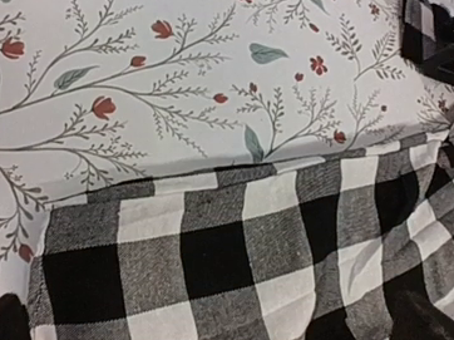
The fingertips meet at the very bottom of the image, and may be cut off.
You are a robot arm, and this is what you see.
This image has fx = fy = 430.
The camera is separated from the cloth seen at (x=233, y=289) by 23 cm.
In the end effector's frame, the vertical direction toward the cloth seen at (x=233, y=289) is down.
